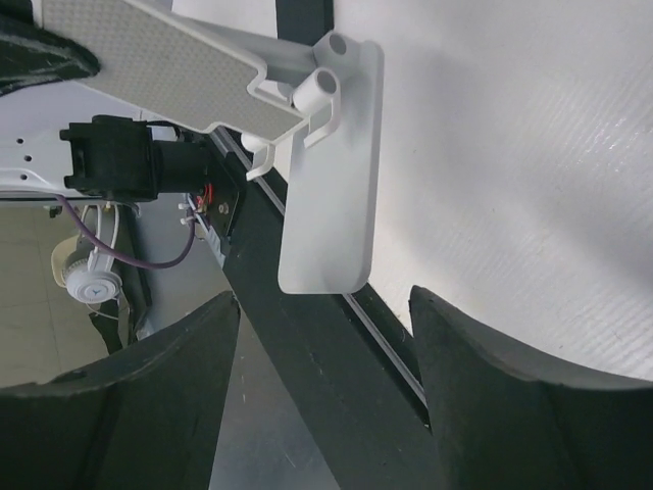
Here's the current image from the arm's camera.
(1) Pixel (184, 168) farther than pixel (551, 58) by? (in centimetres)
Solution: about 27.0 cm
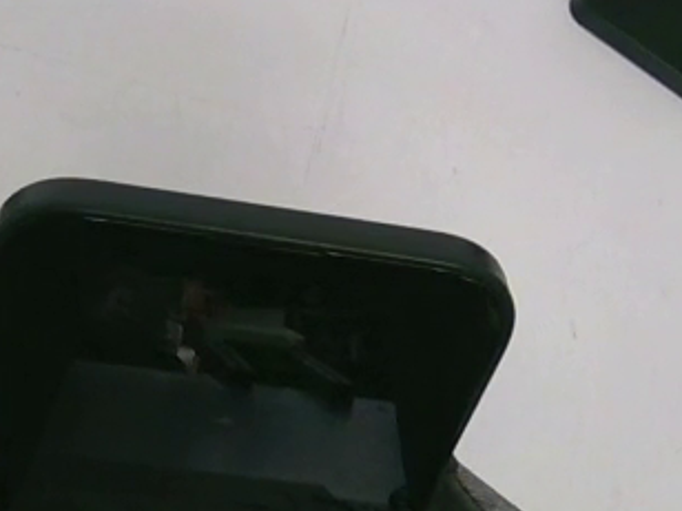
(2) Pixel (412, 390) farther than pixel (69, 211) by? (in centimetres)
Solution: about 2.1 cm
